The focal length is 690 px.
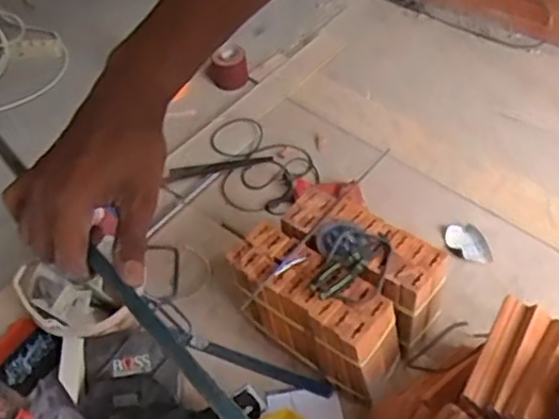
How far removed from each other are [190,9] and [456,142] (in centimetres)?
156.3

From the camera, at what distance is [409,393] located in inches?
51.57

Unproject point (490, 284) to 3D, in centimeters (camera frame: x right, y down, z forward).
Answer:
(46.9, 16.6, 157.4)

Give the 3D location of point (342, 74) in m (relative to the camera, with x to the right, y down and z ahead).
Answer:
(0.193, -0.419, 2.119)

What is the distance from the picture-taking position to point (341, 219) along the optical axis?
1.455 metres

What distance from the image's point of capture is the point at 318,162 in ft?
6.131

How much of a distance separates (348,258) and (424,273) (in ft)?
0.485

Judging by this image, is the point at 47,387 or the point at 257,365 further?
the point at 257,365

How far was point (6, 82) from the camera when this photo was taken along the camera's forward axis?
85.73 inches

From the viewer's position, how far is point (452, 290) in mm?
1522

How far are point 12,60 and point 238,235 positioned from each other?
42.73 inches

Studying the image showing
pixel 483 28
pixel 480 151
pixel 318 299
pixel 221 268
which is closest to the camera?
pixel 318 299

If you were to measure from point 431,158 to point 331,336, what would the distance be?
0.743 m

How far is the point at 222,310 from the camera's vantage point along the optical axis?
5.271 ft

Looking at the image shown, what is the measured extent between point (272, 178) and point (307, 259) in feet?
1.601

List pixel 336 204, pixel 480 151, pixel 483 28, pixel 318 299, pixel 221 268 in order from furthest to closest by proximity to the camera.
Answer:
pixel 483 28 > pixel 480 151 > pixel 221 268 > pixel 336 204 > pixel 318 299

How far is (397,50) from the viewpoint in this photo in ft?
7.168

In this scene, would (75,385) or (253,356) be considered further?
(253,356)

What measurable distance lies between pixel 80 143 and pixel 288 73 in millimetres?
1706

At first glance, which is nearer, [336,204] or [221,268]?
[336,204]

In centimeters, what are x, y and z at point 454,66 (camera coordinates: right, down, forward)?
(53.5, -44.0, 212.9)

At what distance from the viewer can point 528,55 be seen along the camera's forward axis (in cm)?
211.8

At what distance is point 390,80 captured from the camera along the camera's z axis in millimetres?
2102
